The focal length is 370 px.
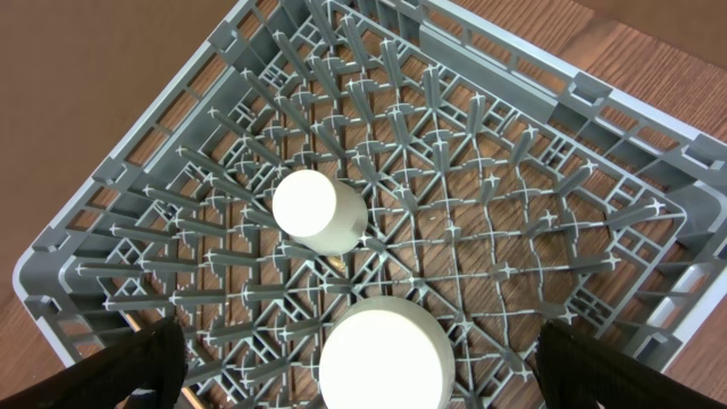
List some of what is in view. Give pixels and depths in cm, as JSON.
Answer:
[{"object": "white cup", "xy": [309, 209], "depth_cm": 30.6}, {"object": "grey rack", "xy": [512, 227], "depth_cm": 37.2}, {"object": "upturned bowl", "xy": [384, 358], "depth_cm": 28.5}]

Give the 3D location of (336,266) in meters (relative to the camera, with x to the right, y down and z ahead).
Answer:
(-0.025, 0.068, 0.398)

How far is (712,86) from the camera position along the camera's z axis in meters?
0.362

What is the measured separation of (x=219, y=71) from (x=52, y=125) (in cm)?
19.4

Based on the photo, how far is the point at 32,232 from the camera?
0.469 metres

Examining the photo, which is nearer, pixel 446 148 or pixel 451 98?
pixel 446 148

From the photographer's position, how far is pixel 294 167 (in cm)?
43.8

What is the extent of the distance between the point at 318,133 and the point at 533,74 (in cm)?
22.2

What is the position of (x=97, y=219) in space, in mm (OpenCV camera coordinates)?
(-300, 19, 416)

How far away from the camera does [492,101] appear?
39.4cm

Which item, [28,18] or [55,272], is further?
[55,272]

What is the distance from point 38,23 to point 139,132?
0.416 feet

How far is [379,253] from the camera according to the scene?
1.245 feet

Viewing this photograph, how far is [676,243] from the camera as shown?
32.7cm

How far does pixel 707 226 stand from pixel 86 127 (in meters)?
0.646

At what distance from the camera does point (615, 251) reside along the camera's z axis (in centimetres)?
33.9

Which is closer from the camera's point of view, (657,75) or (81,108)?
(657,75)

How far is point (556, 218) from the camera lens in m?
0.339
